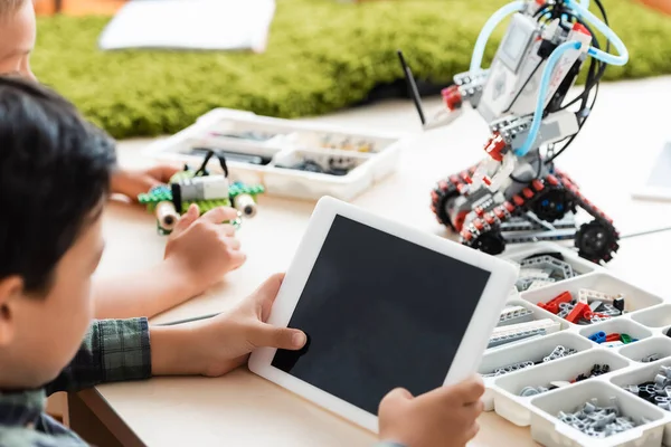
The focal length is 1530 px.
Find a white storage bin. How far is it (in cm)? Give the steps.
Location: (283, 149)
Edges: (151, 144), (395, 164)
Size in pixels = √((395 − 151)² + (164 − 144)²) = 245 px
Physical size ≈ 32.6 cm
Distance from the camera = focal length × physical size / size in pixels = 1530 × 32.6 / 245 = 203.6 cm
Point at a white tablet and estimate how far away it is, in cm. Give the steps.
Location: (381, 312)
Edges: (252, 354), (516, 274)
Size in pixels = √((516 − 252)² + (354 − 274)²) = 276 px
Physical size ≈ 26.1 cm
Distance from the camera = focal length × physical size / size in pixels = 1530 × 26.1 / 276 = 144.7 cm
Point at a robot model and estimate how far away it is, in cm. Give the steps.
Location: (199, 195)
Edges: (140, 202), (262, 187)
Size in pixels = √((262 − 140)² + (202 − 187)²) = 123 px
Physical size ≈ 14.7 cm
Distance from the camera = focal length × physical size / size in pixels = 1530 × 14.7 / 123 = 182.9 cm
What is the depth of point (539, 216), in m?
1.753
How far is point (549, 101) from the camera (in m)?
1.675
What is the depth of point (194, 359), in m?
1.501
